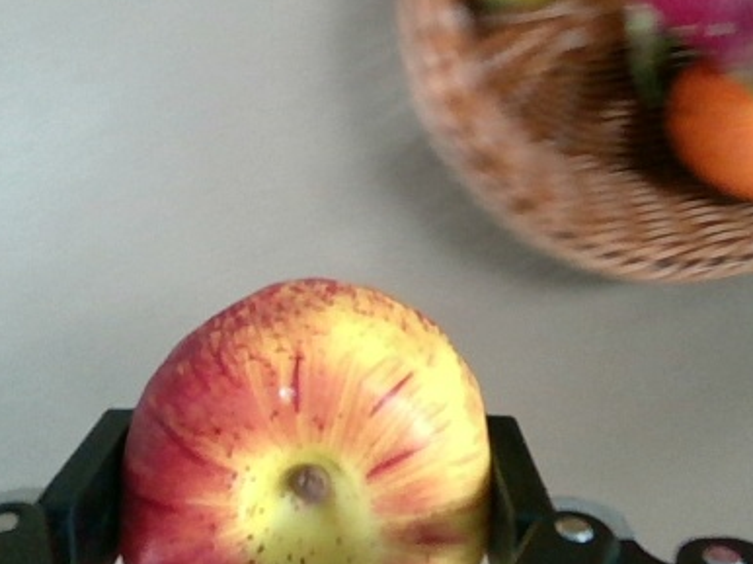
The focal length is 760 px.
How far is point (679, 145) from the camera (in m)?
0.336
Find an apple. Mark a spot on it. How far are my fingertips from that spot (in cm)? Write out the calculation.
Where the fingertips would meet: pixel (309, 472), depth: about 16.4 cm
Apple: pixel (305, 481), depth: about 12.5 cm
Ahead = object depth - fingertip depth = 12.5 - 16.4 = -3.9 cm
Right of the fingertips: about 0.2 cm
Down from the fingertips: about -1.3 cm
Total distance = sqrt(ahead^2 + right^2 + down^2) = sqrt((-3.9)^2 + 0.2^2 + (-1.3)^2) = 4.1 cm
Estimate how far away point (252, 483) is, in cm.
12.3
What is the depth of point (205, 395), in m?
0.125
